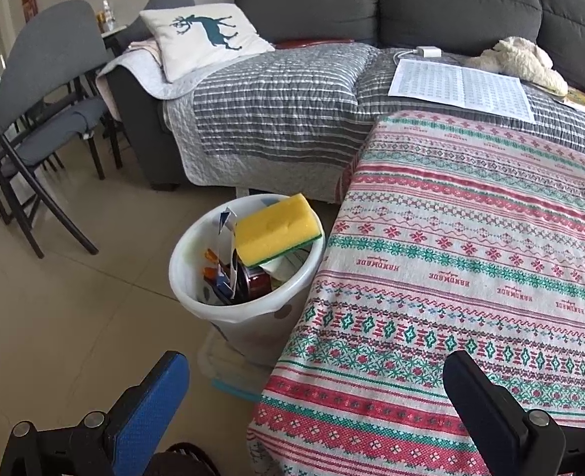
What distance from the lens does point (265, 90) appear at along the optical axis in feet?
2.077

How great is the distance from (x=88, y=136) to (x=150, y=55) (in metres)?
0.329

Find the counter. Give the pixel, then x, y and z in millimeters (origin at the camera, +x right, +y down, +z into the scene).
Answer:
(502, 279), at (202, 36, 244)

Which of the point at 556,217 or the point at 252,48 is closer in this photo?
the point at 556,217

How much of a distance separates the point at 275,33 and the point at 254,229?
985mm

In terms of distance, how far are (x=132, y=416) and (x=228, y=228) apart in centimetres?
36.0

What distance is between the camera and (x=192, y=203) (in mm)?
949

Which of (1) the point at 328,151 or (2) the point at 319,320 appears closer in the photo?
(2) the point at 319,320

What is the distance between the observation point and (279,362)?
23.2 centimetres

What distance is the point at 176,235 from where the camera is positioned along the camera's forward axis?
33.38 inches

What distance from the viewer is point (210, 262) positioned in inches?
16.09

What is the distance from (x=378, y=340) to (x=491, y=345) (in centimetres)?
9.7

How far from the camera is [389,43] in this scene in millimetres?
852

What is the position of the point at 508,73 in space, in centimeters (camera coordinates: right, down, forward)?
(52.2, -43.1, 54.0)

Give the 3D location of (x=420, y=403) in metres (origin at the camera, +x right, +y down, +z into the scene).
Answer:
(0.089, 0.116, 0.179)

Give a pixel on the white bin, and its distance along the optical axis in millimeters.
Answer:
(248, 274), 331 millimeters

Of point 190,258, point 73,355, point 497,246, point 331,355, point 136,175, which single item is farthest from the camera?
point 136,175

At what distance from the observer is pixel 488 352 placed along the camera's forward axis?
0.638ft

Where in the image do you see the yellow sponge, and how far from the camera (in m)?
[278,229], 0.308 m

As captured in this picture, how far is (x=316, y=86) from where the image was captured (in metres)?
0.594
